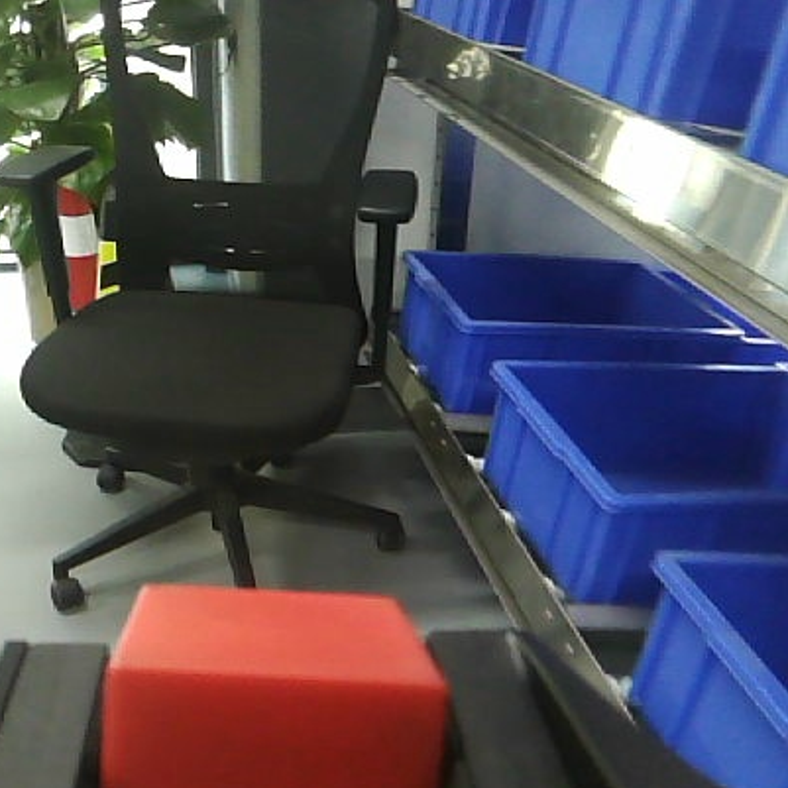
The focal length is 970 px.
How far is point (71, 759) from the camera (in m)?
0.084
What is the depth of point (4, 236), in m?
2.383
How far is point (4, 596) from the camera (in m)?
1.645
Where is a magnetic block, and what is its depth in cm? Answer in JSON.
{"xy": [276, 720], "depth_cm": 8.7}
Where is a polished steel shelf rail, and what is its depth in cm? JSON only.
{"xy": [787, 252], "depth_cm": 68.3}
